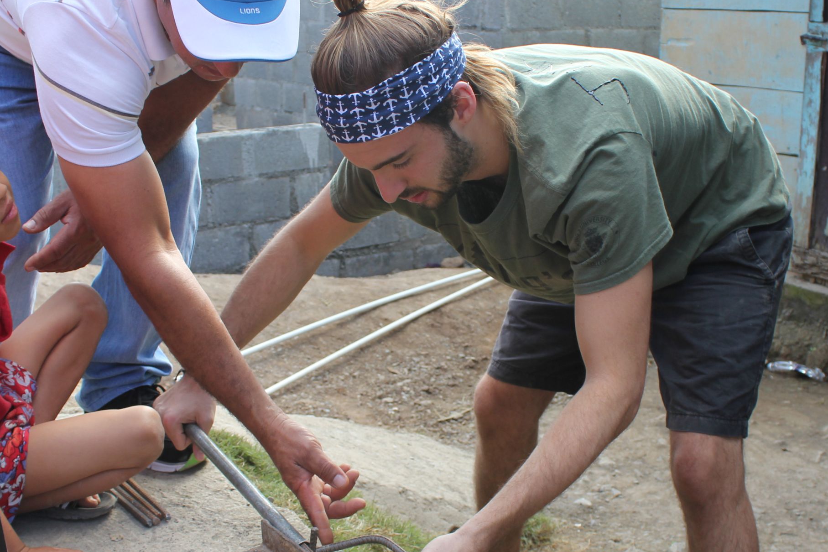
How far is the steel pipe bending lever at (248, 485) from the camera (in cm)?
214.3
